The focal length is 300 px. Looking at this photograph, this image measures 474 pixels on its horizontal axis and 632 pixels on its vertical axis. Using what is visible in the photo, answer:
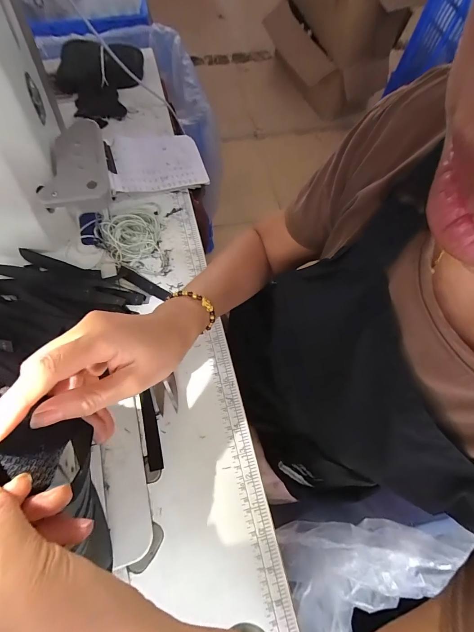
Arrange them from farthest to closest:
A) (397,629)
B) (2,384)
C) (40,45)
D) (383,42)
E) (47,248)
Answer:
(383,42)
(40,45)
(47,248)
(2,384)
(397,629)

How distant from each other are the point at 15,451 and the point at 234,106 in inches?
60.58

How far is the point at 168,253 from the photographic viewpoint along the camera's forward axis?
0.403 metres

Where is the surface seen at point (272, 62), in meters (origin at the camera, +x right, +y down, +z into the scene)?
(0.172, -1.232, 1.456)

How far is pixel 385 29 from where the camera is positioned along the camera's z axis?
3.866 feet

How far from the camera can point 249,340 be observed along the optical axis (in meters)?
0.425

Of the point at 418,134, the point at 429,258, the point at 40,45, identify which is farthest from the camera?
the point at 40,45

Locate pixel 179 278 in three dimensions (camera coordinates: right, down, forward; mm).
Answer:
(-75, -50, 392)

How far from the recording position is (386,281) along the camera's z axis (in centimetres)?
20.6

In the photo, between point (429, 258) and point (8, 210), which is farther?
point (8, 210)

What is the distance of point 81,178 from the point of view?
0.319 m

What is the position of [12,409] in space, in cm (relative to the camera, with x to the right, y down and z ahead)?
(-11.6, 4.8, 15.5)

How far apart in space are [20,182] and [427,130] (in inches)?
14.14

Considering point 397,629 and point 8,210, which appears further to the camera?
point 8,210

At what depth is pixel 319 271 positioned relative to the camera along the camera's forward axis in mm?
264

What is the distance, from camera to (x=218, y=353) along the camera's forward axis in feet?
1.190

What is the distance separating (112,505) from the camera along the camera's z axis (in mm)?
294

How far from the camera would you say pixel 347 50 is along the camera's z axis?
46.84 inches

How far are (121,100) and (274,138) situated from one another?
110.7 centimetres

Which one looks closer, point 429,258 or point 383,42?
point 429,258

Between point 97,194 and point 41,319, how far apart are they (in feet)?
0.481

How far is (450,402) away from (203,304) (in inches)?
7.75

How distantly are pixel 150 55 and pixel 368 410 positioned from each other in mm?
669
